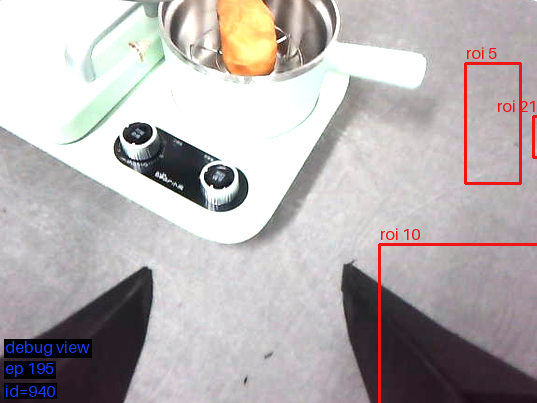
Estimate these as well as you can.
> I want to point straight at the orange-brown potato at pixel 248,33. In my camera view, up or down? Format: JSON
{"estimate": "up"}
